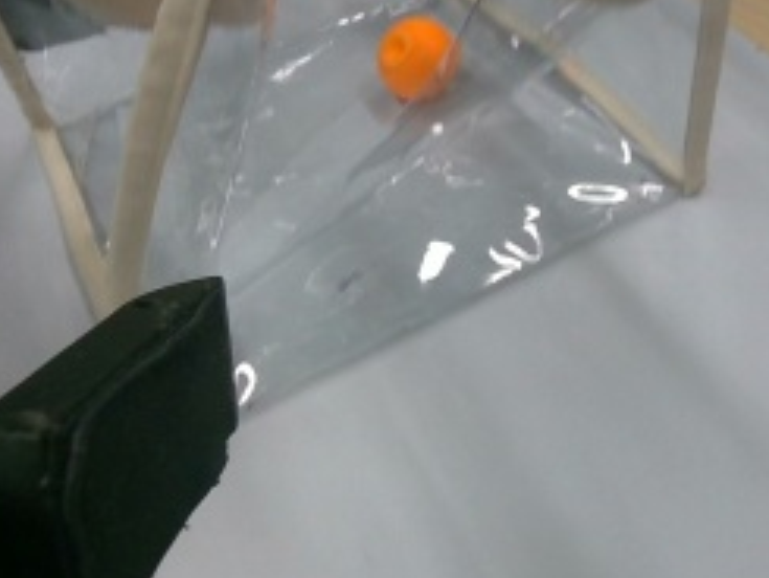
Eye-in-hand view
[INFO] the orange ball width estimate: 43 millimetres.
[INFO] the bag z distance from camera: 360 millimetres.
